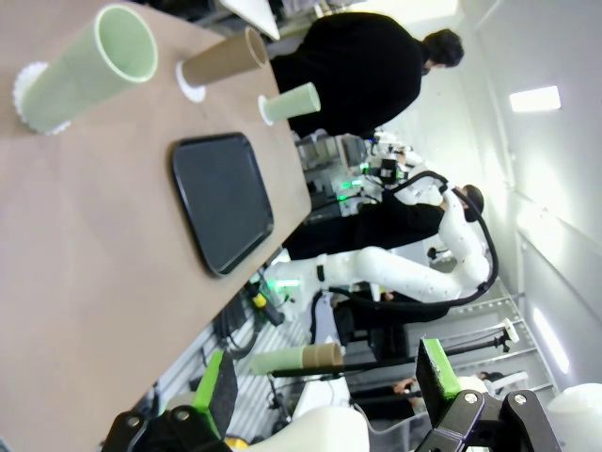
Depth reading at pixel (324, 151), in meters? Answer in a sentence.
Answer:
The picture puts pixel (324, 151) at a depth of 3.87 metres.
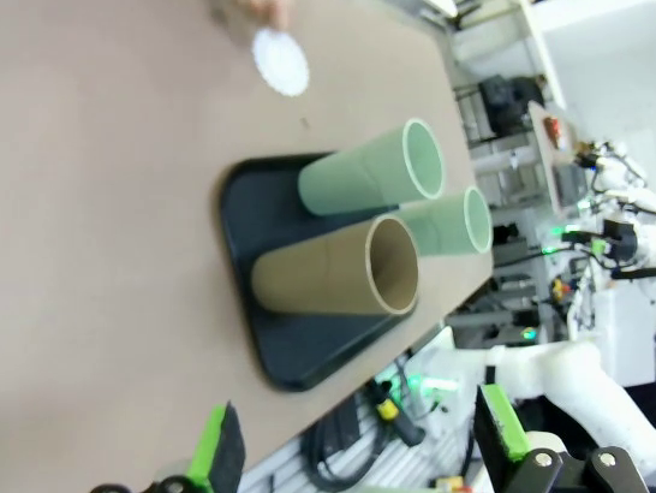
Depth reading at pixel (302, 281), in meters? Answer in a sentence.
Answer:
The picture puts pixel (302, 281) at a depth of 0.40 metres.
